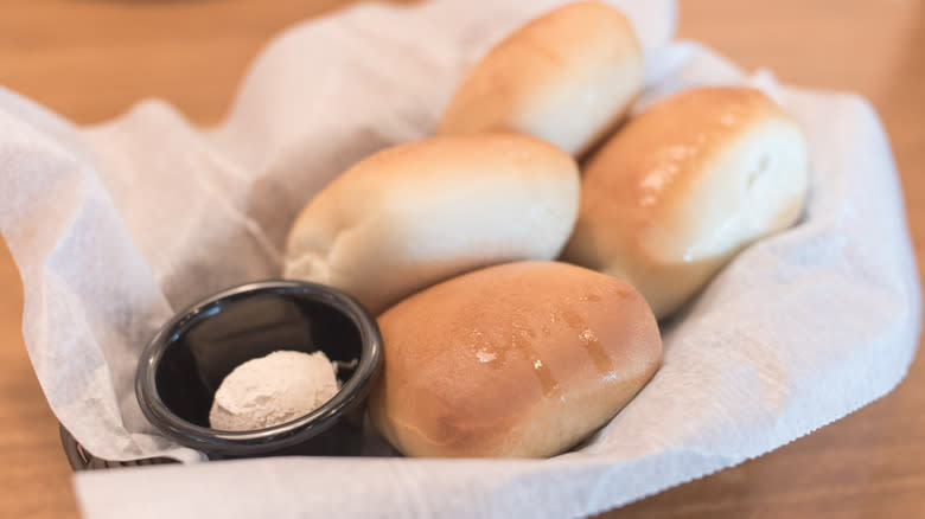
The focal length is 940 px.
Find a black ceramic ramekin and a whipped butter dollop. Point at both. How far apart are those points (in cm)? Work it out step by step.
Black ceramic ramekin: at (249, 338), depth ≈ 26.6 cm
Whipped butter dollop: at (273, 390), depth ≈ 24.1 cm
Offset across the image ≈ 1.6 cm
Depth offset = 26.6 - 24.1 = 2.5 cm
Total distance = √(offset across the image² + depth offset²) = √(1.6² + 2.5²) = 3.0 cm
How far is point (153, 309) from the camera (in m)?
0.267
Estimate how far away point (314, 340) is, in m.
0.268
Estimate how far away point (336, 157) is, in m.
0.330
